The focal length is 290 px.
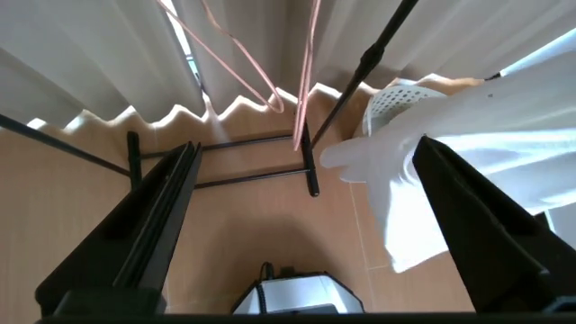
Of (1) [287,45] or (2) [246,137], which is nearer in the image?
(1) [287,45]

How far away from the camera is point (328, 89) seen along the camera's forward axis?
1.441 m

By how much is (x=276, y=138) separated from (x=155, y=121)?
553 mm

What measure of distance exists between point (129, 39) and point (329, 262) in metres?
1.099

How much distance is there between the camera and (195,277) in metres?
1.210

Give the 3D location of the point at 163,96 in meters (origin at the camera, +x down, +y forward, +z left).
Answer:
(-0.269, 1.203, 0.499)

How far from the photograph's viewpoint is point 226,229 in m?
1.264

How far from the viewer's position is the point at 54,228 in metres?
1.196

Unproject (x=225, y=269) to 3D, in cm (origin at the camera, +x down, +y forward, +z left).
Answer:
(44.9, 122.7, 24.9)

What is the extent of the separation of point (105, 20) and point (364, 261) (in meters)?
1.251

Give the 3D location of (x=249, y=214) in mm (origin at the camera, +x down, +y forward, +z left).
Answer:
(229, 1286, 154)

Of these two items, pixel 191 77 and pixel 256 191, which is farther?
pixel 256 191

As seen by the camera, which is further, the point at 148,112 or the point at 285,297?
the point at 148,112

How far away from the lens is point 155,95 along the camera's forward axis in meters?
1.160

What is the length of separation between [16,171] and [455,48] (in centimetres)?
189.9

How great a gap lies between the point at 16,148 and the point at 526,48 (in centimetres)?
223.9

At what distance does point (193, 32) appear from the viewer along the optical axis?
0.795 metres

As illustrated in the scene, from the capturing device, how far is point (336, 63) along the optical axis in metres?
1.215

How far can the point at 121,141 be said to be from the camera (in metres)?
1.307

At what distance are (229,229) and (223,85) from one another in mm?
598

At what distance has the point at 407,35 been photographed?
102.8cm
